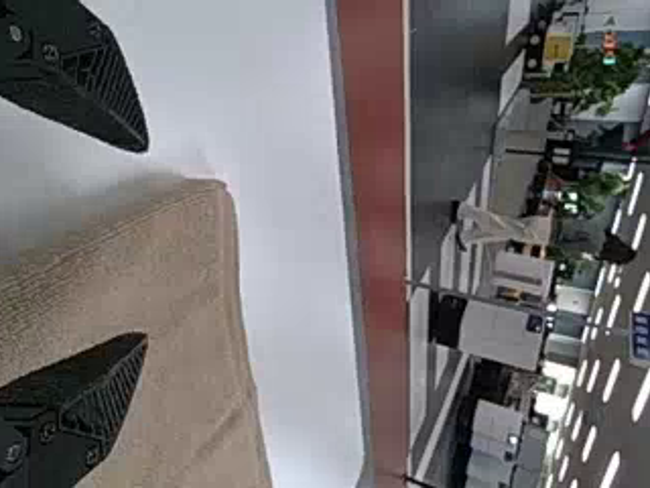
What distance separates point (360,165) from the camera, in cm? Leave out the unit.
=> 256.9
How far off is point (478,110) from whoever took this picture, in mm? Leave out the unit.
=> 5081
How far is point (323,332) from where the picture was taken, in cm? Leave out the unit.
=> 52.5
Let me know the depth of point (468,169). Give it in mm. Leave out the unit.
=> 5131
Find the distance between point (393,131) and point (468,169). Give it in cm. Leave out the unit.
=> 252.7
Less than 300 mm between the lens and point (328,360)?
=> No
